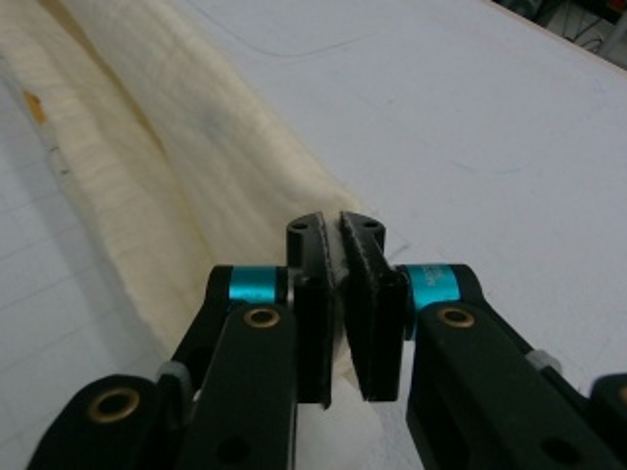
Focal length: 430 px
Depth reading at the spot at pixel (191, 359)?
6.9 cm
Estimate the real-world distance between the spot at pixel (112, 261) and the spot at pixel (191, 359).
8.9 cm
Please determine whether the spot at pixel (622, 75) is closer to the camera than the spot at pixel (149, 157). Answer yes or no.
no
Give me the depth of the spot at pixel (112, 261).
14.2 cm
What depth does the camera see the spot at pixel (234, 149) at?
13.1 cm
How far away does the spot at pixel (24, 255) sit from the point where this was shot?
14.1 cm
